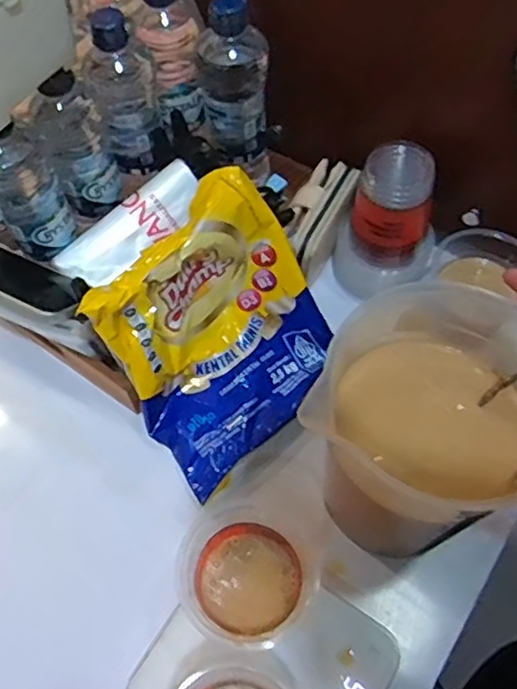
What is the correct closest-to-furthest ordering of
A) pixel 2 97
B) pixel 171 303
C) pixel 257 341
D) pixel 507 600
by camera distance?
pixel 2 97 < pixel 171 303 < pixel 257 341 < pixel 507 600

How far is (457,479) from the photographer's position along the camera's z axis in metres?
0.43

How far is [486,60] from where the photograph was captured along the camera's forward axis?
59.6 centimetres

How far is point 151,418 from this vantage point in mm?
565

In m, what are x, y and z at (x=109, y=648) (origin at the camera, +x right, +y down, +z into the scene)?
(-0.128, 0.260, 0.544)

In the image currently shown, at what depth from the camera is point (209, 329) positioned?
0.59 m

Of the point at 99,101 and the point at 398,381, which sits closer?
the point at 398,381

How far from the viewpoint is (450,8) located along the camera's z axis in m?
0.57

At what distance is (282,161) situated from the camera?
0.69 m

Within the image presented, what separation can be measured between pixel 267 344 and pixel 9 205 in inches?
10.33

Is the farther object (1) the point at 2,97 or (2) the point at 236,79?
(2) the point at 236,79

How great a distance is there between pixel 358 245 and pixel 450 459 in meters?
0.25

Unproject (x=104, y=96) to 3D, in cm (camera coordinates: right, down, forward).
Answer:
(-13.8, -22.2, 55.6)

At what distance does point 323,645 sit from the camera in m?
0.49

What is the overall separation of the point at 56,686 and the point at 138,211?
42.2 cm

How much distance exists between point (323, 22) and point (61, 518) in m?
0.54

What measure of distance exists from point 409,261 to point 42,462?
15.86 inches

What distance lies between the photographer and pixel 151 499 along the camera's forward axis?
1.876 feet

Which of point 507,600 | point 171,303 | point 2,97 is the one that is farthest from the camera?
point 507,600

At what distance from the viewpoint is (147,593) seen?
0.56m

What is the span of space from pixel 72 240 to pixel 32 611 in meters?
0.34

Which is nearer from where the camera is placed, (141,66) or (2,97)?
(2,97)

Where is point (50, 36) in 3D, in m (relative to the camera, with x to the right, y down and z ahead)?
(-0.155, -0.231, 0.461)
